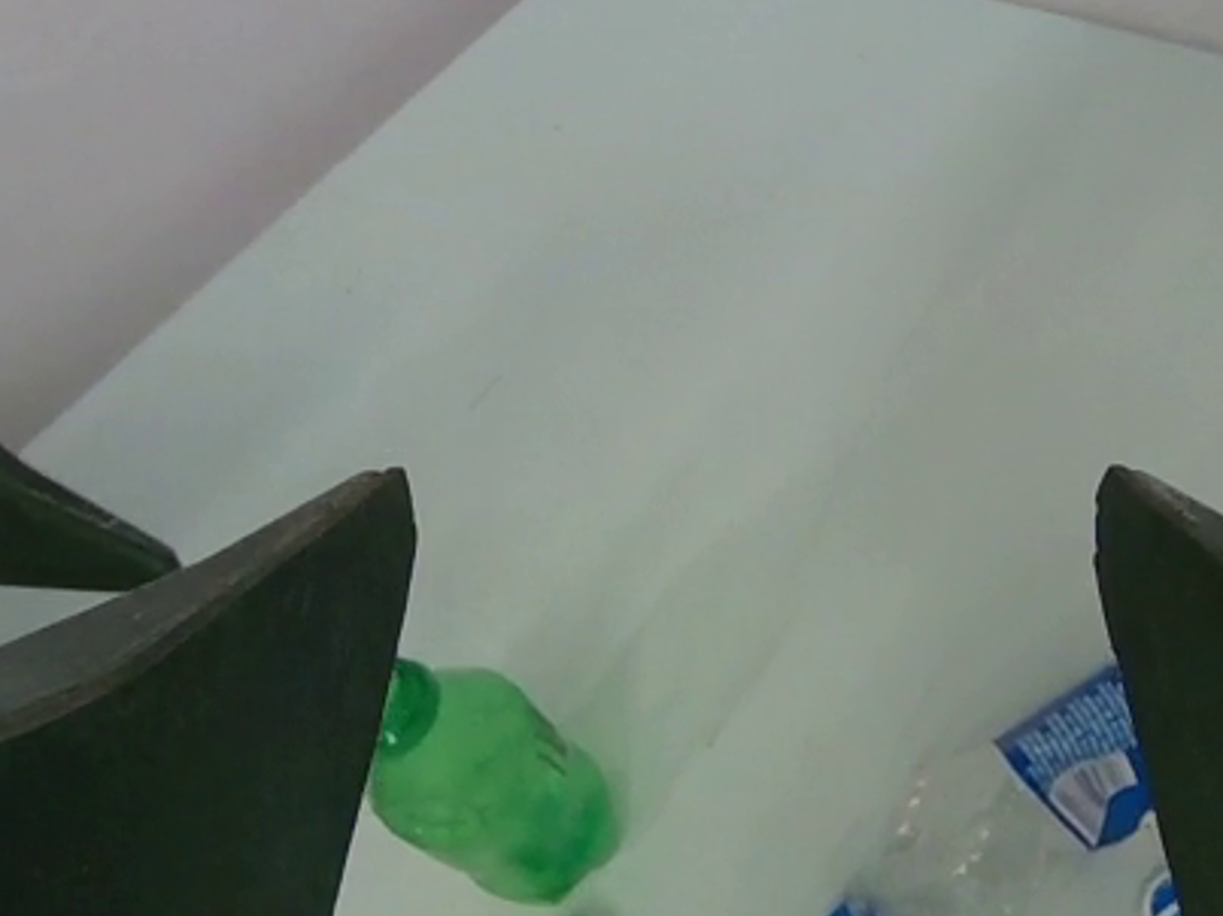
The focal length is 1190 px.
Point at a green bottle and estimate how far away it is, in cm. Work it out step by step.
Location: (474, 777)
Edges: (443, 859), (535, 709)
Span in pixels = √((535 − 443)² + (859 − 709)²) = 176 px
Real span ≈ 5.7 cm
Distance from the camera = focal length × real span ÷ span in pixels = 1190 × 5.7 ÷ 176 = 38.5 cm
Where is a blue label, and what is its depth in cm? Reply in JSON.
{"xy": [1072, 750], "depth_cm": 39.6}
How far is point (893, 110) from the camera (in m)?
0.70
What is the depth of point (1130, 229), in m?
0.60
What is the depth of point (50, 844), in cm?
7.5
